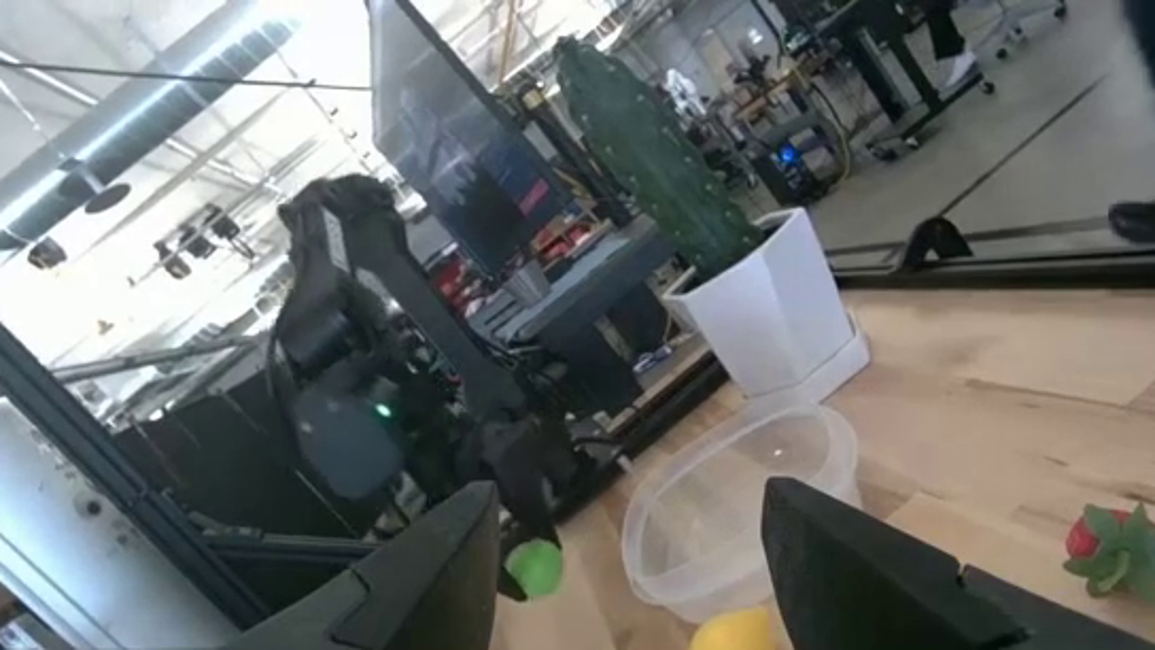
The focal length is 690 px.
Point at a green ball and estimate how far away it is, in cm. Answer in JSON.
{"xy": [533, 563], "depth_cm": 55.5}
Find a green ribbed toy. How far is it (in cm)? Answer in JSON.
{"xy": [642, 147], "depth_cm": 55.8}
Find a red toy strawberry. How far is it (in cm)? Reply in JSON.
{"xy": [1119, 549], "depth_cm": 26.2}
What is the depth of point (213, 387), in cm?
490.1
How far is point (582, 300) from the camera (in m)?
1.191
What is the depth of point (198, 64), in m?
3.550
